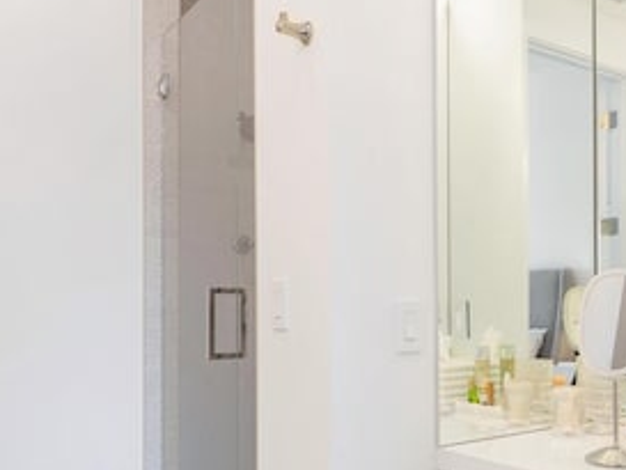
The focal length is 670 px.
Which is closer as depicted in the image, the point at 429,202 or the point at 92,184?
the point at 429,202

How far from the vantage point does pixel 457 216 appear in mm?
1870

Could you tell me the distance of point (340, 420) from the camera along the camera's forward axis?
1452 millimetres

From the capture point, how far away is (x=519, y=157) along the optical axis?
78.6 inches

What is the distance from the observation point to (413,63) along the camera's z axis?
1662mm

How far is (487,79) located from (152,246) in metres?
1.53

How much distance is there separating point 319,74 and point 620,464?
1096 mm

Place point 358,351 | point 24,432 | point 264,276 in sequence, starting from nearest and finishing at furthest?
1. point 358,351
2. point 264,276
3. point 24,432

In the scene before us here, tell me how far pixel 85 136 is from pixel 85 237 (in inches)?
15.4

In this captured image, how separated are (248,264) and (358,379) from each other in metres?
0.86

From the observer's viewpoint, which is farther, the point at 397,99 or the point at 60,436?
the point at 60,436

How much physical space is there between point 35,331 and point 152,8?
1.39m

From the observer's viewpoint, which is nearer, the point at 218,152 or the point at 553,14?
the point at 553,14

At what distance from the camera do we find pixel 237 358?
7.63 ft

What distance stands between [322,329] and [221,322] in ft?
3.35

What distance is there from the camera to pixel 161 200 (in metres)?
2.87

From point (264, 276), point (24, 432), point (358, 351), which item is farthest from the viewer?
point (24, 432)

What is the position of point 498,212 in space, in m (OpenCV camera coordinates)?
(0.57, -0.07, 1.96)

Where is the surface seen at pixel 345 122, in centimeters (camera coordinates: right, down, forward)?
(8, -25, 153)

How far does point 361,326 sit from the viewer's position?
1.50 meters

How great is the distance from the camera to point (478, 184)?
194 centimetres

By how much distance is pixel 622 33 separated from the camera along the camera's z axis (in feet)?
5.98

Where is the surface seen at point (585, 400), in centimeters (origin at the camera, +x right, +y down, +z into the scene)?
(78, 47, 178)
